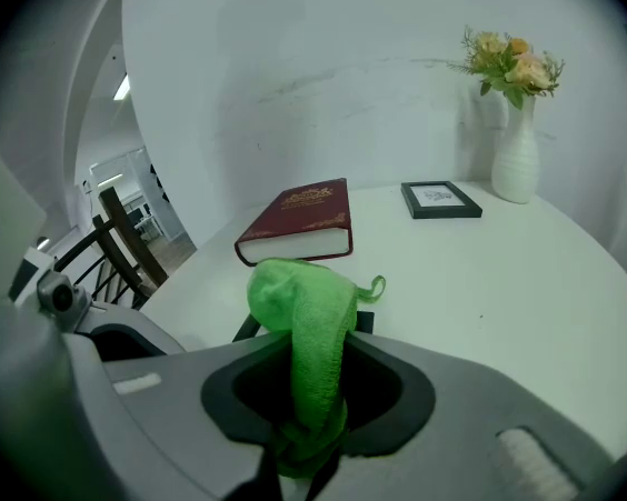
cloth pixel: (302, 326)
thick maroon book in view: yes
